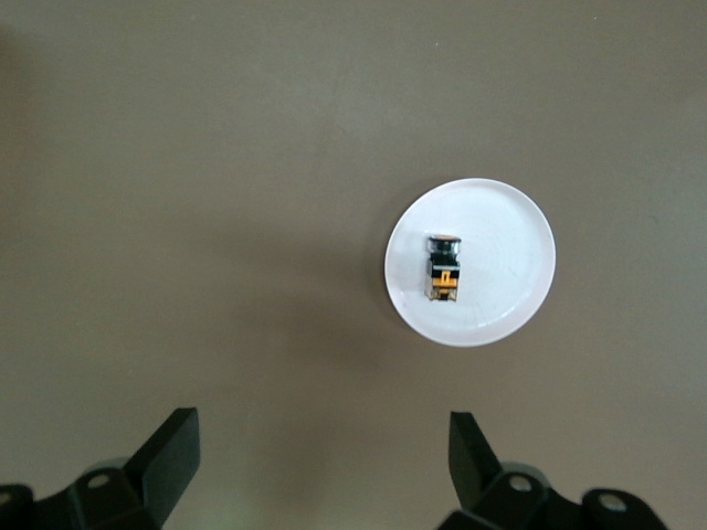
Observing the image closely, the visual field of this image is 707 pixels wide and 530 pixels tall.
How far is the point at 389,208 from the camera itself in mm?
462

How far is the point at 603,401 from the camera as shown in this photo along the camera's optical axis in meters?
0.522

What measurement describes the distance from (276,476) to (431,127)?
454 mm

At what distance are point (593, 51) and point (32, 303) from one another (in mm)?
659

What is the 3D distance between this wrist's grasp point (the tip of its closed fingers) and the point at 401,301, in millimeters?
318

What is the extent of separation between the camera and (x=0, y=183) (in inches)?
17.45

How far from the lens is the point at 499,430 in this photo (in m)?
0.527

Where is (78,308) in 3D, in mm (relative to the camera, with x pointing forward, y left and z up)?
(476, 311, -47)

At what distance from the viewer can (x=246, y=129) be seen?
17.28 inches

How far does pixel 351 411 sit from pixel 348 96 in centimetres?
35.7

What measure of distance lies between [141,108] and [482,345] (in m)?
0.450

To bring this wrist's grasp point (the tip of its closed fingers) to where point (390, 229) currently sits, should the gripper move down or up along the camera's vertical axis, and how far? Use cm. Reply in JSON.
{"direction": "up", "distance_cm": 10.1}

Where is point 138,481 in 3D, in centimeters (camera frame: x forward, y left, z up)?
(11.2, 5.8, -5.7)

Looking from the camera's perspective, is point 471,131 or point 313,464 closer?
point 471,131

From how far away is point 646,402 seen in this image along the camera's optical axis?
524 mm

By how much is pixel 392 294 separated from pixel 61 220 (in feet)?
1.198

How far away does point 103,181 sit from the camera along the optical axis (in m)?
0.446

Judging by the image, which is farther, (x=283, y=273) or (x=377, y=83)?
(x=283, y=273)

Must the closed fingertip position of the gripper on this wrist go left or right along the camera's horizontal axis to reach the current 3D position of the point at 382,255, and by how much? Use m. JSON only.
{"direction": "right", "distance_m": 0.040}

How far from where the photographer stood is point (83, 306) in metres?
0.475

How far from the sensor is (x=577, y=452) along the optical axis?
1.763 feet

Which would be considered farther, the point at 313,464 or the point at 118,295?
the point at 313,464

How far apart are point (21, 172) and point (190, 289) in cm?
20.9

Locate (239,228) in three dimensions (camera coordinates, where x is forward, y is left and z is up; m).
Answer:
(0.461, 0.126, 0.042)

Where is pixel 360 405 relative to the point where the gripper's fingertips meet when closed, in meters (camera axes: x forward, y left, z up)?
(0.350, -0.016, -0.108)
